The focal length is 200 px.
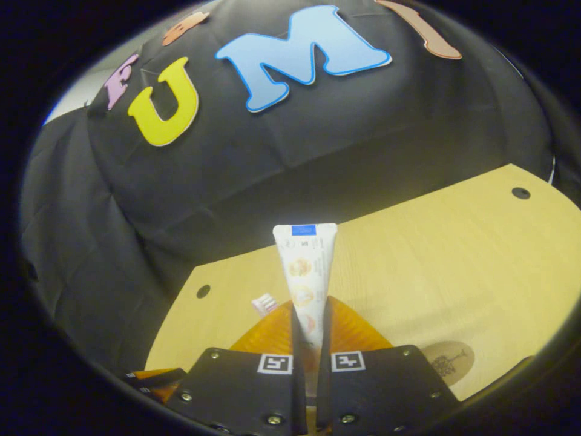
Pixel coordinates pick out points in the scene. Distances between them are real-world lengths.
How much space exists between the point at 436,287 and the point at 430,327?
0.219 feet

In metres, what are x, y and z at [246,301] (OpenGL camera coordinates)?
(-0.105, -0.213, -0.411)

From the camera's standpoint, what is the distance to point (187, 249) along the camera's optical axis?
63.4 centimetres

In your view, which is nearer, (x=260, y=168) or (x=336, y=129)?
(x=336, y=129)

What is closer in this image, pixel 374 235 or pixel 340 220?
pixel 374 235

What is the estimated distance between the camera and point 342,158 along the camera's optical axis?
0.416 meters

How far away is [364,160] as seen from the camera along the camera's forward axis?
1.329ft

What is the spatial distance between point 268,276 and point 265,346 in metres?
0.376

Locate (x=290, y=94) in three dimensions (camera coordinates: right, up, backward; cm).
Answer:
(-0.5, 31.2, -36.4)

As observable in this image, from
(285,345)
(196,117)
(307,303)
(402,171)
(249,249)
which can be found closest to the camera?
(285,345)

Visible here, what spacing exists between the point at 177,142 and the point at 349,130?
47.2 centimetres

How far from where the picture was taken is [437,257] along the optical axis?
235mm

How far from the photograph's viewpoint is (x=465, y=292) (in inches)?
6.28

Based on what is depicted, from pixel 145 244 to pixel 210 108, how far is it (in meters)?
0.594

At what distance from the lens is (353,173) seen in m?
0.428

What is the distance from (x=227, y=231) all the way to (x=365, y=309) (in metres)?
0.495

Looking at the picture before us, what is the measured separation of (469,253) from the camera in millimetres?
204

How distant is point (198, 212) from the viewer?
1.970 ft

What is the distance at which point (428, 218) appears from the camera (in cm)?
32.6

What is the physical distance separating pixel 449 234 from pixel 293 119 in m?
0.405

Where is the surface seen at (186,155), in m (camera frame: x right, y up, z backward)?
(-0.304, 0.213, -0.506)

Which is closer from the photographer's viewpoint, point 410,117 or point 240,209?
point 410,117

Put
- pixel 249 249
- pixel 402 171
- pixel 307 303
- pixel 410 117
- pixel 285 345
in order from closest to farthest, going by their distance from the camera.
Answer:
pixel 285 345, pixel 307 303, pixel 410 117, pixel 402 171, pixel 249 249
